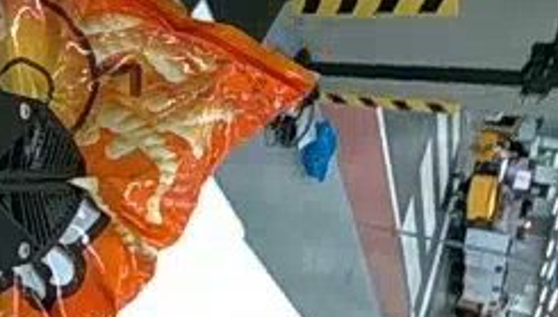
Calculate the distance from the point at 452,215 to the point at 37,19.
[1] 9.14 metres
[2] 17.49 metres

[1]

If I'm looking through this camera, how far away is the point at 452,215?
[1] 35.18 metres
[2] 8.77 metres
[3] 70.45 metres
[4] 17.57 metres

[2]

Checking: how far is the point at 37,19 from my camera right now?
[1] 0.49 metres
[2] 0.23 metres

[2]

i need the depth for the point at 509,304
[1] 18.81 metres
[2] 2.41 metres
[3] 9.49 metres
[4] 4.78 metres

[3]

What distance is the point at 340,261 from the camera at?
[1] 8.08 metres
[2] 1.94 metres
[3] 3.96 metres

[3]

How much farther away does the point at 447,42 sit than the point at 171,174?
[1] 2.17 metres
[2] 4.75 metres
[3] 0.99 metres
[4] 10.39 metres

[1]

